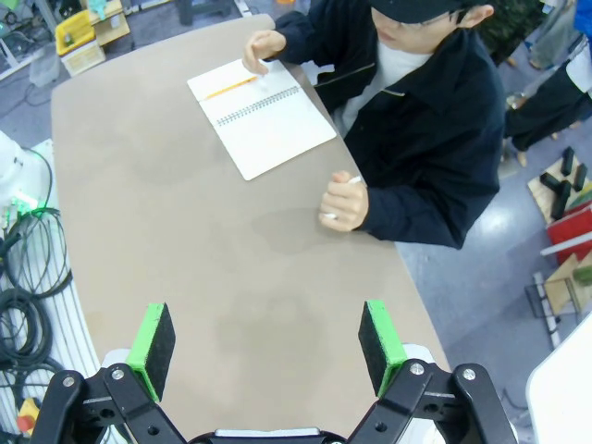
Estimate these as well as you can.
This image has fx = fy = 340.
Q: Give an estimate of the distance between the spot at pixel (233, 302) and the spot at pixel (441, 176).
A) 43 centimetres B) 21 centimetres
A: A)
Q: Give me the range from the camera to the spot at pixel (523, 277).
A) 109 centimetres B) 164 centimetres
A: B)
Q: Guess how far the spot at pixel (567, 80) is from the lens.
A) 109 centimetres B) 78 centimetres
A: A)
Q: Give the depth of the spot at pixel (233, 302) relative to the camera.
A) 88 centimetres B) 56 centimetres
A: B)
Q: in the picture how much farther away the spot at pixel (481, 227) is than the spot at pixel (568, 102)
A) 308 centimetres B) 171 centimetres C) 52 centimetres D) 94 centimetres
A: C)
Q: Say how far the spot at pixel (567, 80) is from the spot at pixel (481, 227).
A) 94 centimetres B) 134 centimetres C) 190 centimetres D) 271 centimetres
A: A)
